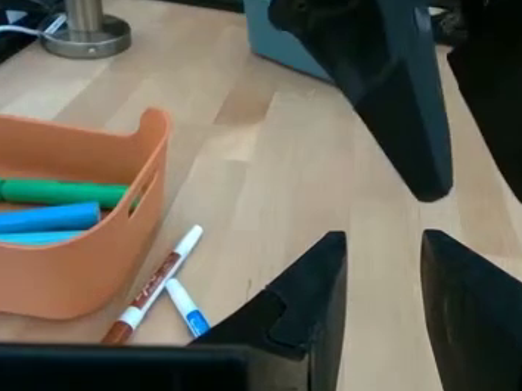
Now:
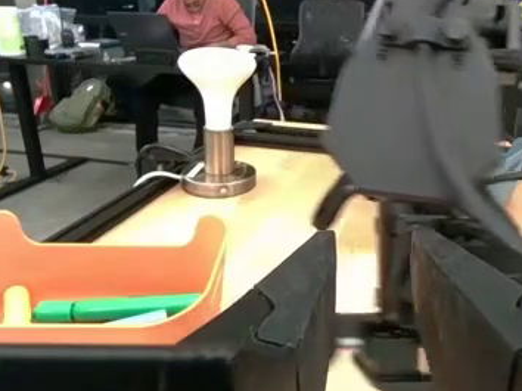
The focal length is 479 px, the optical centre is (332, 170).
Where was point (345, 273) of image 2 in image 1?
[227, 147]
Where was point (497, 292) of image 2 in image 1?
on the gripper
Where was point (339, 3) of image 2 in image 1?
out of view
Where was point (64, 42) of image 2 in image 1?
out of view
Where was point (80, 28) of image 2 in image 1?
out of view
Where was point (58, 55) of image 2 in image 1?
out of view
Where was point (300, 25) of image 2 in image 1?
out of view
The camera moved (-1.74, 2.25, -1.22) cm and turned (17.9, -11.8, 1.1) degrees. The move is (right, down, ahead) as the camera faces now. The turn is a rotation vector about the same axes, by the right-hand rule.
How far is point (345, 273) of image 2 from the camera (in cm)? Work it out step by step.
Match in image 1: (227, 147)
Lens distortion: small
Without the rotation = (227, 147) rotated by (-17.9, 11.8, -1.1) degrees = (327, 300)
Parallax in y = 300 - 273 = 27 px
Pixels from centre = 300 - 170 = 130 px
Depth = (focal length * move down - pixels from centre * move ahead) / parallax = (479 * 2.25 - 130 * (-1.22)) / 27 = (1077.75 - (-158.6)) / 27 = 1236.35 / 27 = 45.8 cm
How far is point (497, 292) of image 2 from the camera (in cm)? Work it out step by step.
Match in image 1: it moves with the camera, so can't triangulate
Estimated depth ~ 7.4 cm
